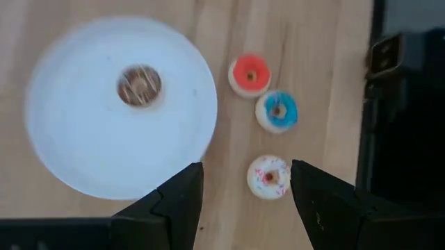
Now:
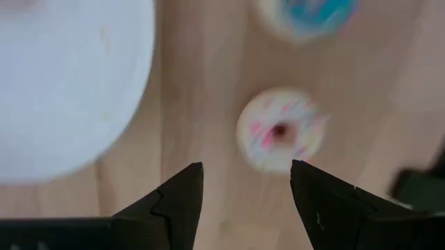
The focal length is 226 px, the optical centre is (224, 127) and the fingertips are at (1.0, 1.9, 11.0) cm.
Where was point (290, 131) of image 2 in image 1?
[275, 175]
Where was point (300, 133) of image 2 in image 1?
[280, 176]
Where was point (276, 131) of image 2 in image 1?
[267, 177]
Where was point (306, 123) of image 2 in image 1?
[282, 171]
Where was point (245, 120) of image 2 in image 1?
[251, 168]
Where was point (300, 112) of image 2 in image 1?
[279, 164]
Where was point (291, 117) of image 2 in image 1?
[275, 167]
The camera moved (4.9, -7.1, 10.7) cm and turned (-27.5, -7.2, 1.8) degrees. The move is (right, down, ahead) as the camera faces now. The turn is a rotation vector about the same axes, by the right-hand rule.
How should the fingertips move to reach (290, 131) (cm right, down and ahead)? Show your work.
Match in image 1: (275, 175)
Lens distortion: small
With the camera's turn undone = (275, 175) rotated by (27.5, 7.2, -1.8) degrees = (307, 62)
Parallax in y = 62 - 131 = -69 px
Pixels from centre = 62 - 127 = -65 px
Depth = (focal length · move down - pixels from centre · move ahead) / parallax = (226 · (-7.1) - (-65) · 10.7) / (-69) = (-1604.6 - (-695.5)) / (-69) = -909.1 / (-69) = 13.2 cm
Right of the camera = (x - centre x) · depth / focal length = (290 - 224) · 13.2 / 226 = 3.9 cm
Down from the camera = (y - centre y) · depth / focal length = (131 - 127) · 13.2 / 226 = 0.2 cm
From the fingertips = (right, down, depth) - fingertips = (3.9, 0.2, 13.2) - (1.0, 1.9, 11.0) = (2.9, -1.7, 2.2) cm
Is that point where the fingertips would close? no
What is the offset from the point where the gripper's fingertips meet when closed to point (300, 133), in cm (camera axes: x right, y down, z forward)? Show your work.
Match in image 1: (280, 176)
Lens distortion: small
With the camera's turn undone = (280, 176) rotated by (27.5, 7.2, -1.8) degrees = (313, 63)
Parallax in y = 63 - 133 = -70 px
Pixels from centre = 63 - 127 = -64 px
Depth = (focal length · move down - pixels from centre · move ahead) / parallax = (226 · (-7.1) - (-64) · 10.7) / (-70) = (-1604.6 - (-684.8)) / (-70) = -919.8 / (-70) = 13.1 cm
Right of the camera = (x - centre x) · depth / focal length = (300 - 224) · 13.1 / 226 = 4.4 cm
Down from the camera = (y - centre y) · depth / focal length = (133 - 127) · 13.1 / 226 = 0.3 cm
From the fingertips = (right, down, depth) - fingertips = (4.4, 0.3, 13.1) - (1.0, 1.9, 11.0) = (3.4, -1.6, 2.1) cm
Is that point where the fingertips would close? no
